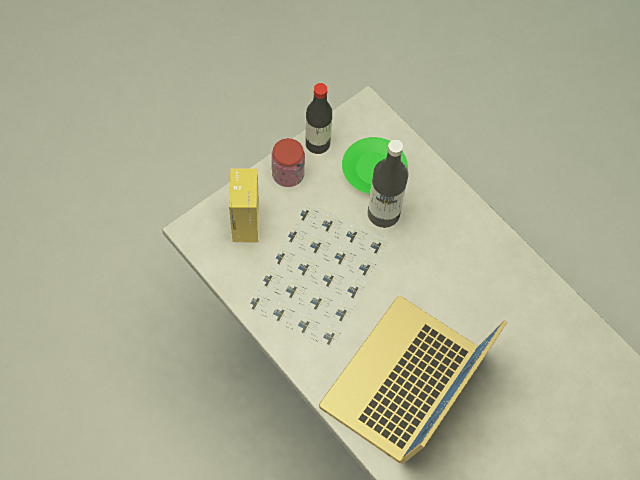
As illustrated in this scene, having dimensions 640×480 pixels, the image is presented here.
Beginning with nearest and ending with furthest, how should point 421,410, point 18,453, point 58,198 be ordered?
point 421,410
point 18,453
point 58,198

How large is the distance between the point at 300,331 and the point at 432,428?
0.421 m

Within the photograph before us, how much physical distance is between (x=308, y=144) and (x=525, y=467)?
2.891 feet

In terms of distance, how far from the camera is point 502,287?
94.52 inches

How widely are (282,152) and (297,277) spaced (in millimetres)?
284

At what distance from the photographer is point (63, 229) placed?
3.231 metres

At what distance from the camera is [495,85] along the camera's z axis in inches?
137.94

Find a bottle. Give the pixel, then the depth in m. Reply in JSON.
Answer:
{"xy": [388, 188], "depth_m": 2.290}

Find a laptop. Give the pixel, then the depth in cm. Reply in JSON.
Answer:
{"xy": [404, 379], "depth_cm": 228.6}

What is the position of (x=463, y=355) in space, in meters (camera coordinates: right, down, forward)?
(0.310, 0.249, 2.314)

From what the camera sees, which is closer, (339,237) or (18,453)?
(339,237)

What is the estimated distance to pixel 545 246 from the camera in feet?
10.674

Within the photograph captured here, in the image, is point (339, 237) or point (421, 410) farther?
point (339, 237)

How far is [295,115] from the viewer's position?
3.431 meters

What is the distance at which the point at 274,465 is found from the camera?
115.66 inches

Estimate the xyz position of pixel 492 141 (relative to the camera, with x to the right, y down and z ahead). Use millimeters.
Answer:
(549, -313, 3410)

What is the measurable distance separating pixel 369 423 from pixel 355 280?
333 millimetres

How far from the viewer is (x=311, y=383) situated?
2.290 meters

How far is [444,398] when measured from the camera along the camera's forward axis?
7.264 ft
